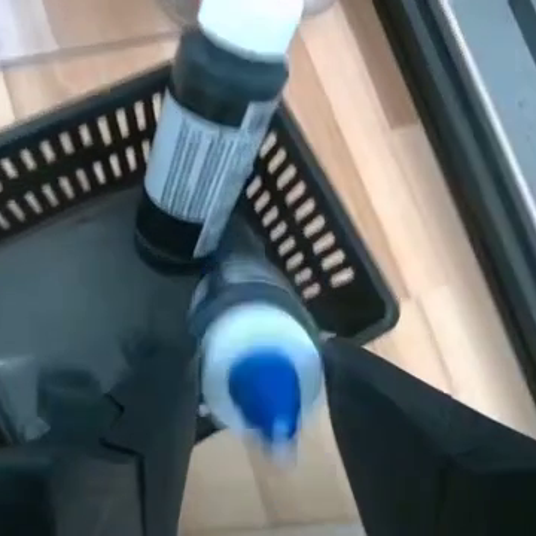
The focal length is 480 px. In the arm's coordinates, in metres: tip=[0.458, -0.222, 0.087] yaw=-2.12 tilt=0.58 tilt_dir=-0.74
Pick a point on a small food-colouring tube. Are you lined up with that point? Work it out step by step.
Small food-colouring tube: pixel (256, 365)
Going straight down, the gripper lands at: (272, 352)
Error right in the picture ≈ -0.006 m
Error up in the picture ≈ -0.004 m
Picture right, in the arm's axes = (cos(yaw), sin(yaw)) = (cos(-2.12), sin(-2.12)) = (-0.522, -0.853)
Picture up, in the arm's axes = (-sin(yaw), cos(yaw)) = (0.853, -0.522)
Move = error right · picture right + error up · picture up = -0.006 · (-0.522, -0.853) + (-0.004) · (0.853, -0.522) = (0.000, 0.007) m
Goal = tip + move = (0.458, -0.222) + (0.000, 0.007) = (0.458, -0.215) m
Length of the move = √(0.000² + 0.007²) = 0.007 m
Lined up (within 0.02 m)? 0.007 < 0.02, so yes
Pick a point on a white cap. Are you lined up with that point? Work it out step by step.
White cap: pixel (252, 24)
Going straight down, the gripper lands at: (272, 352)
Error right in the picture ≈ -0.003 m
Error up in the picture ≈ 0.084 m
Picture right, in the arm's axes = (cos(yaw), sin(yaw)) = (cos(-2.12), sin(-2.12)) = (-0.522, -0.853)
Picture up, in the arm's axes = (-sin(yaw), cos(yaw)) = (0.853, -0.522)
Move = error right · picture right + error up · picture up = -0.003 · (-0.522, -0.853) + 0.084 · (0.853, -0.522) = (0.073, -0.041) m
Goal = tip + move = (0.458, -0.222) + (0.073, -0.041) = (0.531, -0.263) m
Length of the move = √(0.073² + (-0.041)²) = 0.084 m
Lined up (within 0.02 m)? 0.084 ≥ 0.02, so no
